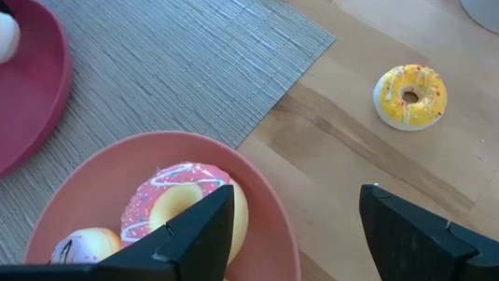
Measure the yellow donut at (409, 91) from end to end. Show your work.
Physical size ≈ 4.8 cm
Endpoints: (373, 97), (447, 97)
Apparent size = 447 - 373 = 74 px
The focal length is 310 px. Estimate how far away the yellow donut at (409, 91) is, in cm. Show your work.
Depth = focal length · physical size / apparent size = 310 · 4.8 / 74 = 20.1 cm
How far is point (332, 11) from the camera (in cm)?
26.0
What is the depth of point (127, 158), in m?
0.230
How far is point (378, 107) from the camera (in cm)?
21.9
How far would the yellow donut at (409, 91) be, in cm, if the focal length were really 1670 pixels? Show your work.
Depth = focal length · physical size / apparent size = 1670 · 4.8 / 74 = 108.3 cm
